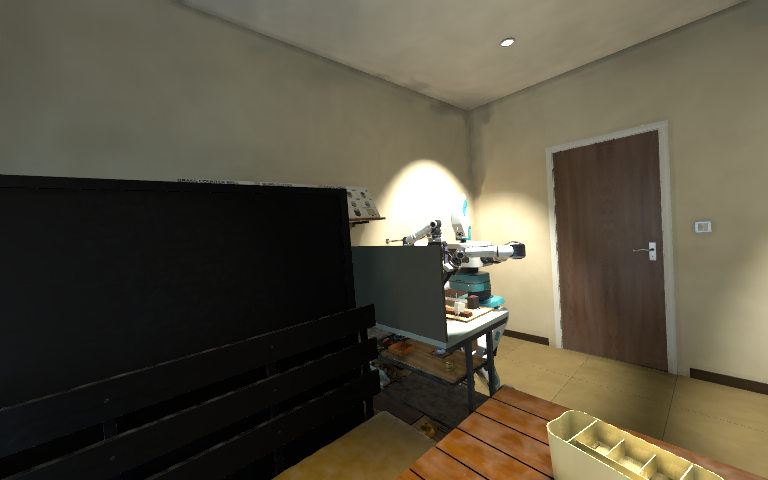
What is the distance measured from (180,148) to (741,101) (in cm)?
367.8

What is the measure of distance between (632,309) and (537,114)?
203.9 cm

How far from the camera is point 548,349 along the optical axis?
120.20 inches

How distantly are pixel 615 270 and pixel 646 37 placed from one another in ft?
6.27

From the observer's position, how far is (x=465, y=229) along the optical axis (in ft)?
6.77

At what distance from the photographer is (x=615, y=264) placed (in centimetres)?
267.4

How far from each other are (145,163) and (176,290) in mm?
1059

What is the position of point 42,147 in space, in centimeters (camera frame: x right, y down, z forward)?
(-152.6, -41.3, 133.0)

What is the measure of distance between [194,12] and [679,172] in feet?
11.65

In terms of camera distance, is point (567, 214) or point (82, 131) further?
point (567, 214)

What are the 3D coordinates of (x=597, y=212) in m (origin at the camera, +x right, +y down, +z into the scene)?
(1.968, -0.253, 2.743)

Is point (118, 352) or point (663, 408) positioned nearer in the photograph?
point (118, 352)

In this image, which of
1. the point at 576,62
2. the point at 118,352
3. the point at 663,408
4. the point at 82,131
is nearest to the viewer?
the point at 118,352

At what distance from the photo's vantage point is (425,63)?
8.219 ft

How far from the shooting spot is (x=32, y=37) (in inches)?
51.86

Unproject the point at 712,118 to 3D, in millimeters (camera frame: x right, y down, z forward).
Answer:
(2399, -887, 2174)

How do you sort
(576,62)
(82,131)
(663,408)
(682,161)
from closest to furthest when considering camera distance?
1. (82,131)
2. (663,408)
3. (682,161)
4. (576,62)

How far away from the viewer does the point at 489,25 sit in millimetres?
2080

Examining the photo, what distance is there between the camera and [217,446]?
35.71 inches

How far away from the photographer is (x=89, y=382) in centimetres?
78.5

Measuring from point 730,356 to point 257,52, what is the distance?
4003 mm

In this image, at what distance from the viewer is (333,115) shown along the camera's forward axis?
234.8 cm

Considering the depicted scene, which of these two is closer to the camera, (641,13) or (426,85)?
(641,13)
